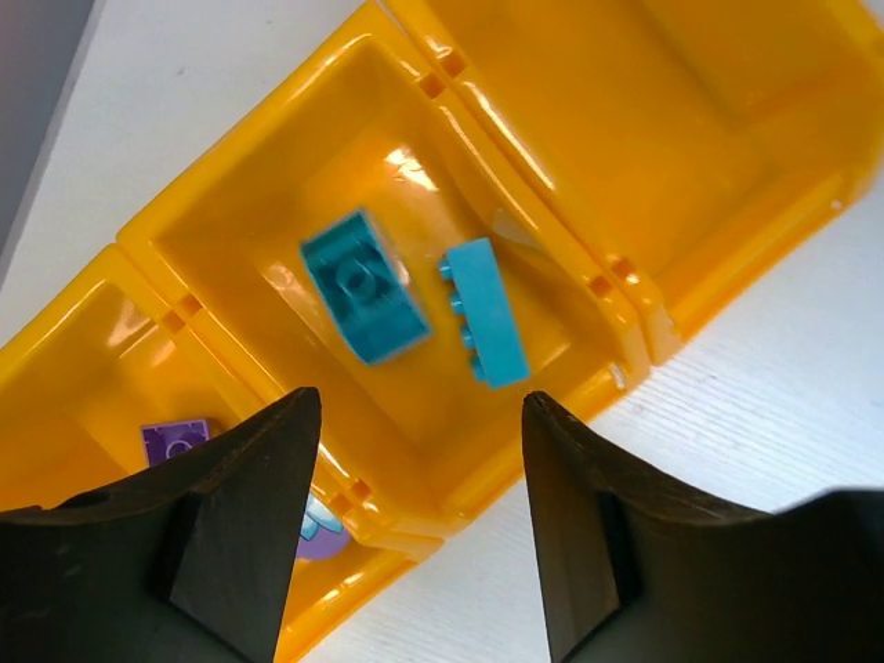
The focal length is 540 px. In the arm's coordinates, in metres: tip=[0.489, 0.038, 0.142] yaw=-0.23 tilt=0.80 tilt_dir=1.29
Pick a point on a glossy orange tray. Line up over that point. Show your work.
Glossy orange tray: at (580, 264)
Spot straight below the gripper: (413, 354)
Error right in the image ≈ 0.056 m
Error up in the image ≈ 0.040 m
Image right, in the arm's axes = (cos(yaw), sin(yaw)) = (cos(-0.23), sin(-0.23)) = (0.974, -0.228)
Image up, in the arm's axes = (-sin(yaw), cos(yaw)) = (0.228, 0.974)
Move = error right × image right + error up × image up = 0.056 × (0.974, -0.228) + 0.040 × (0.228, 0.974) = (0.064, 0.026) m
New position = tip + move = (0.489, 0.038) + (0.064, 0.026) = (0.553, 0.064) m
Distance to move = √(0.064² + 0.026²) = 0.069 m
Already lined up (within 0.02 m)? 0.069 ≥ 0.02, so no
